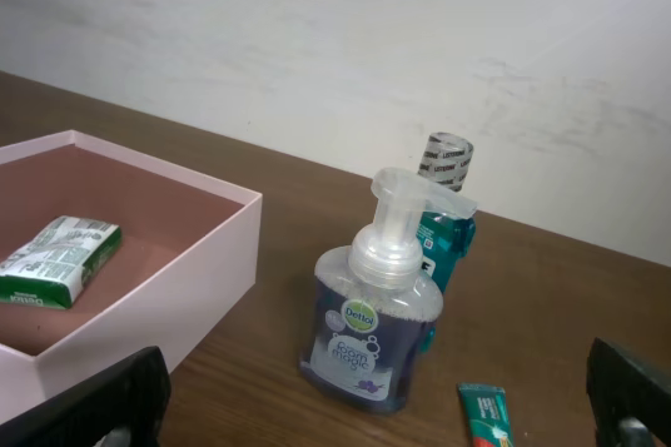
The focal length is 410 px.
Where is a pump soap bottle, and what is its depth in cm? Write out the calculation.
Position in the image: (381, 301)
Edge pixels: (317, 264), (440, 311)
Apparent size = √((440 − 317)² + (311 − 264)²) = 132 px
Actual size ≈ 8.0 cm
Distance = focal length × actual size ÷ apparent size = 410 × 8.0 ÷ 132 = 24.8 cm
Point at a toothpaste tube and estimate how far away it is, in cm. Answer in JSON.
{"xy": [481, 397], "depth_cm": 29.8}
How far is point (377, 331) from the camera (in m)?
0.24
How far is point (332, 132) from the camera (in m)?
0.63
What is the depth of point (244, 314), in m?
0.34
